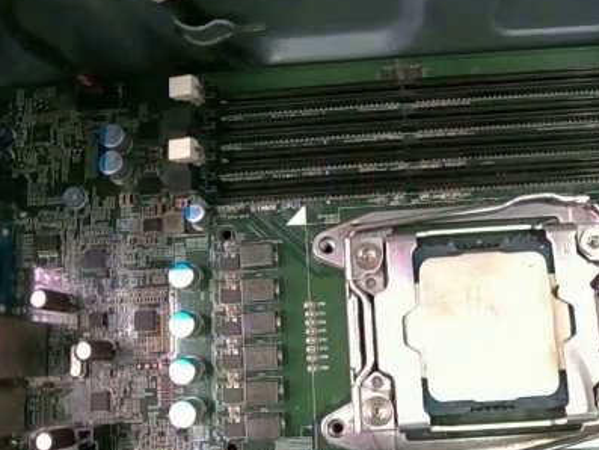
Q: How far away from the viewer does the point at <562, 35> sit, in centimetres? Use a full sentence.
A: From the viewpoint of this photo, the point at <562, 35> is 19.0 centimetres away.
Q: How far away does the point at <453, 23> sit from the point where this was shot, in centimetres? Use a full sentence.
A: The camera sees the point at <453, 23> at a depth of 18.5 centimetres.
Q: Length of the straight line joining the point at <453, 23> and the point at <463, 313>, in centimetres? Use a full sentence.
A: Going straight from the point at <453, 23> to the point at <463, 313> covers 8.9 centimetres.
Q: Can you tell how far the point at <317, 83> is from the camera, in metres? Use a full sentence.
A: The point at <317, 83> appears at a camera distance of 0.201 metres.
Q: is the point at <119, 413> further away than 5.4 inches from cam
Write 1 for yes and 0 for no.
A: 1
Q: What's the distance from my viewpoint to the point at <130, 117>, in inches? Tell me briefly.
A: The depth of the point at <130, 117> is 8.1 inches.
